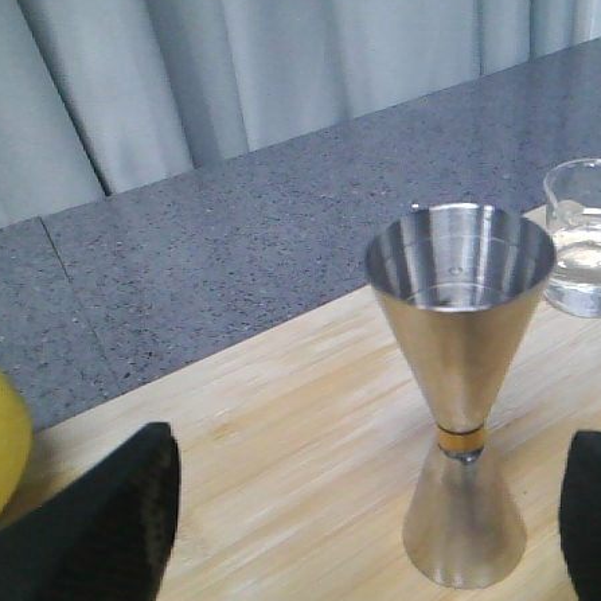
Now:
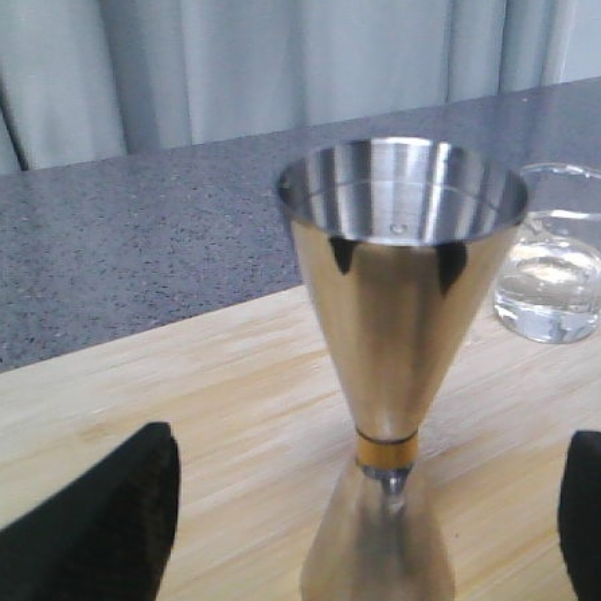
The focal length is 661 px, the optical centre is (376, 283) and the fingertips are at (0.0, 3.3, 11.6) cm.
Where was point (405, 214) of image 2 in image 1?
[460, 259]
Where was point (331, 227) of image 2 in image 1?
[403, 281]
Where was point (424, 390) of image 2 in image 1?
[487, 394]
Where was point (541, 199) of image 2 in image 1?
[576, 187]
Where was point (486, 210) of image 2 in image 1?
[526, 258]
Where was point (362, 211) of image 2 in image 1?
[426, 261]
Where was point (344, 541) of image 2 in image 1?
[435, 505]
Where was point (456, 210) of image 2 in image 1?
[502, 256]
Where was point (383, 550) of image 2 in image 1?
[466, 511]
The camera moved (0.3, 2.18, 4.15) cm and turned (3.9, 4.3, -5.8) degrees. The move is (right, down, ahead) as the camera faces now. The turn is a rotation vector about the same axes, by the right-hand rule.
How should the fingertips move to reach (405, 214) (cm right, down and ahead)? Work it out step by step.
Match in image 1: (460, 259)
Lens distortion: small
Corrected for the turn = (460, 259) rotated by (-3.9, -4.3, 5.8) degrees = (410, 310)
Shift in y = 310 - 214 = 96 px
Pixels from centre = 310 - 283 = 27 px
Depth = (focal length * move down - pixels from centre * move ahead) / shift = (661 * 2.18 - 27 * 4.15) / 96 = (1440.98 - 112.05) / 96 = 1328.93 / 96 = 13.8 cm
Right of the camera = (x - centre x) * depth / focal length = (405 - 376) * 13.8 / 661 = 0.6 cm
Down from the camera = (y - centre y) * depth / focal length = (214 - 283) * 13.8 / 661 = -1.4 cm
Offset = (right, down, depth) - fingertips = (0.6, -1.4, 13.8) - (0.0, 3.3, 11.6) = (0.6, -4.7, 2.2) cm
Between the fingers? no
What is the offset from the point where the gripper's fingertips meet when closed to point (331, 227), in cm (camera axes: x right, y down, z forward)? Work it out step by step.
Match in image 1: (403, 281)
Lens distortion: small
Corrected for the turn = (403, 281) rotated by (-3.9, -4.3, 5.8) degrees = (351, 326)
Shift in y = 326 - 227 = 99 px
Pixels from centre = 326 - 283 = 43 px
Depth = (focal length * move down - pixels from centre * move ahead) / shift = (661 * 2.18 - 43 * 4.15) / 99 = (1440.98 - 178.45) / 99 = 1262.53 / 99 = 12.8 cm
Right of the camera = (x - centre x) * depth / focal length = (331 - 376) * 12.8 / 661 = -0.9 cm
Down from the camera = (y - centre y) * depth / focal length = (227 - 283) * 12.8 / 661 = -1.1 cm
Offset = (right, down, depth) - fingertips = (-0.9, -1.1, 12.8) - (0.0, 3.3, 11.6) = (-0.9, -4.4, 1.2) cm
Between the fingers? no
